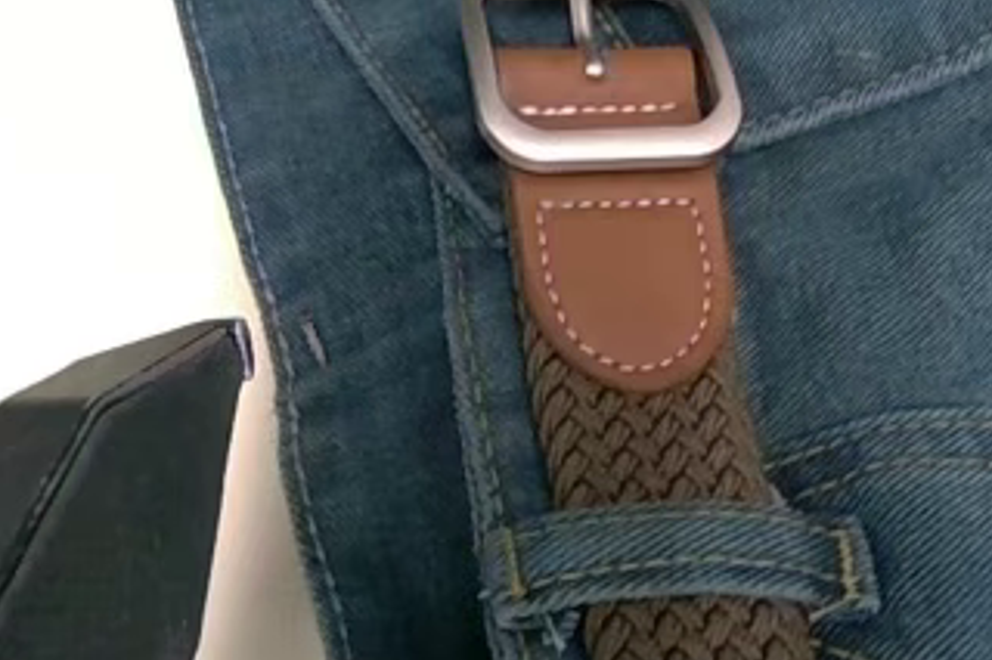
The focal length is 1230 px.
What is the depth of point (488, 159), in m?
0.196
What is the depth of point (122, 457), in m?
0.076
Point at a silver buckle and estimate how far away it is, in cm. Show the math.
Pixel: (621, 147)
Endpoints: (472, 77), (733, 77)
Size in the image = 733 - 472 = 261 px
Physical size ≈ 4.1 cm
Depth = focal length · physical size / size in the image = 1230 · 4.1 / 261 = 19.3 cm
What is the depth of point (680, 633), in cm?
15.5
